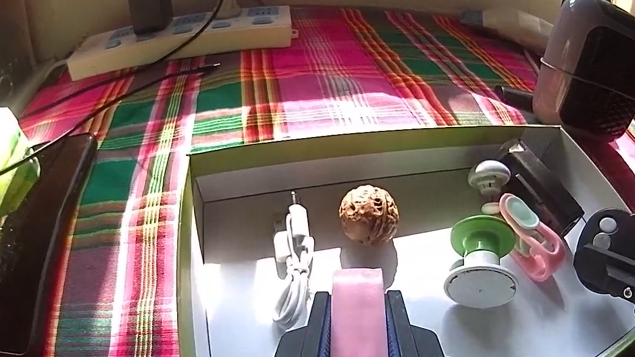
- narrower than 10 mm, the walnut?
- no
